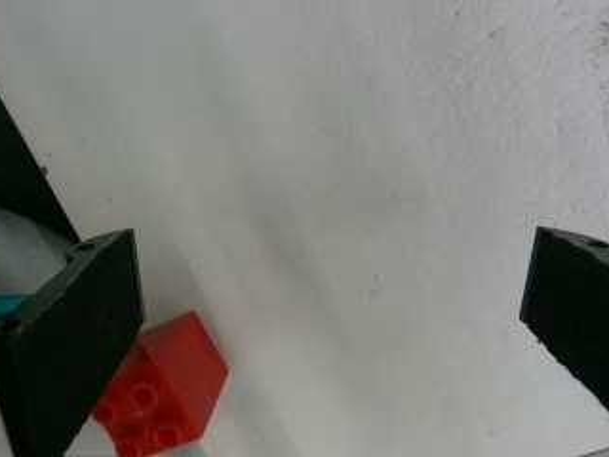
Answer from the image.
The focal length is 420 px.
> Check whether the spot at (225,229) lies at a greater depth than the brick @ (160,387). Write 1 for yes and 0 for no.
1
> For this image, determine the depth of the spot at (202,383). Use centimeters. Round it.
15
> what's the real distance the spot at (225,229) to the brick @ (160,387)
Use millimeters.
59
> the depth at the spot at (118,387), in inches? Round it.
5
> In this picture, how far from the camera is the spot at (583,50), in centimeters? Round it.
14
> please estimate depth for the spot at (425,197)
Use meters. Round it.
0.15
